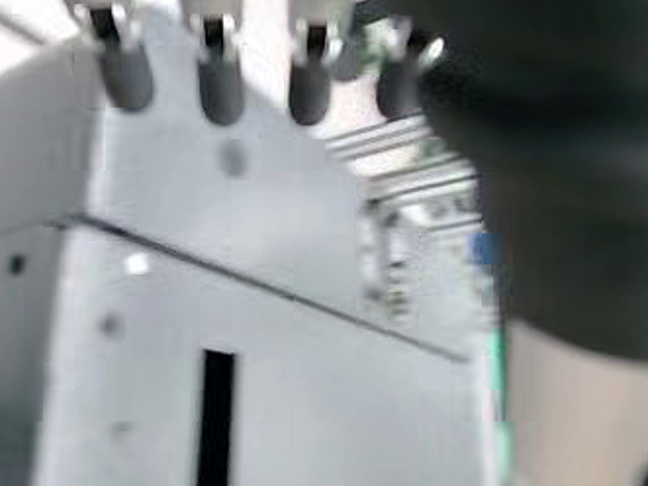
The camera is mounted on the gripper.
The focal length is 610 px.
[request] the point at x=196, y=255 or the point at x=30, y=430 nearer to camera
[reply] The point at x=30, y=430
[request] distance camera the point at x=472, y=114
[reply] Approx. 68 millimetres
[request] I want to know how far the point at x=67, y=108 is from the camera.
[reply] Approx. 258 millimetres
[request] What depth does the camera see the point at x=388, y=373 at?
[reply] Approx. 445 millimetres
[request] Of the two, the point at x=537, y=437 and the point at x=188, y=226, which one is farther back?
[reply] The point at x=188, y=226
